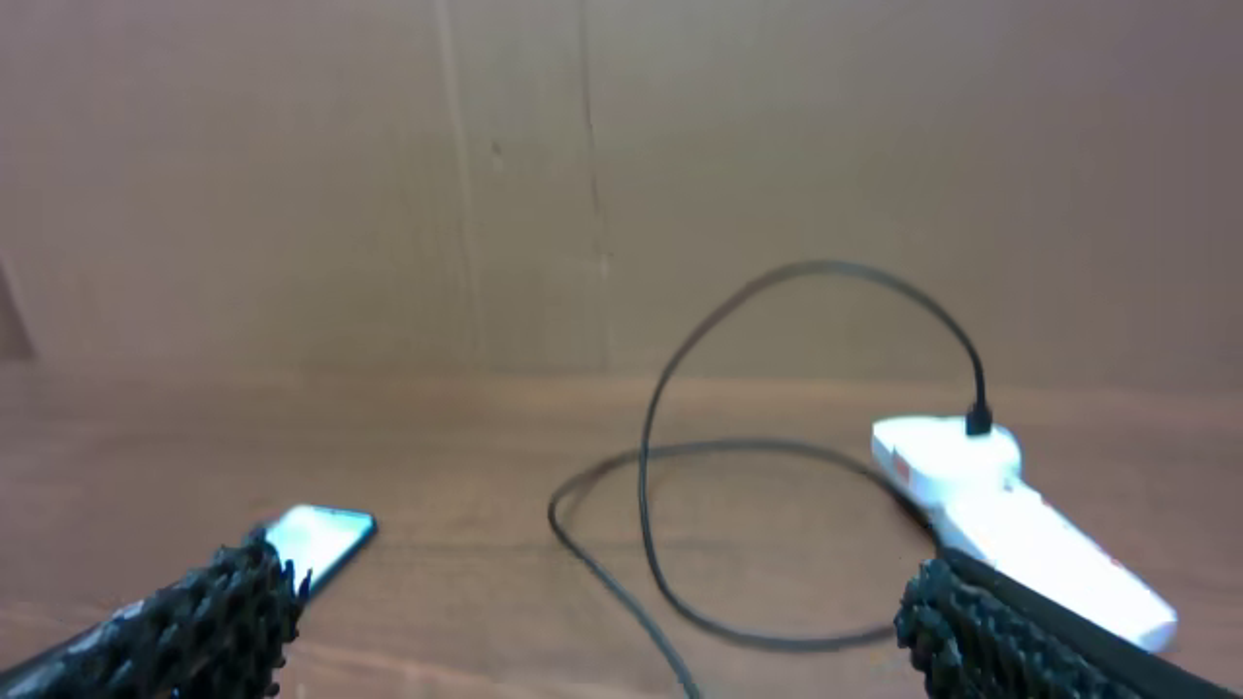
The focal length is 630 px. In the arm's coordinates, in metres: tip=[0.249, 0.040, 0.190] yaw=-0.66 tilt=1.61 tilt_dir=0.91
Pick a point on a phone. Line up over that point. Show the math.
Phone: at (319, 538)
Where the gripper would land: below the image
Offset right in the image: about -0.221 m
Offset up in the image: about 0.270 m
Image right, in the arm's axes = (cos(yaw), sin(yaw)) = (cos(-0.66), sin(-0.66)) = (0.790, -0.613)
Image up, in the arm's axes = (-sin(yaw), cos(yaw)) = (0.613, 0.790)
Move = offset right * image right + offset up * image up = -0.221 * (0.790, -0.613) + 0.270 * (0.613, 0.790) = (-0.009, 0.349) m
New position = tip + move = (0.249, 0.040) + (-0.009, 0.349) = (0.240, 0.389) m
Length of the move = sqrt((-0.009)^2 + 0.349^2) = 0.349 m
Lined up to begin with (within 0.02 m)? 0.349 >= 0.02, so no
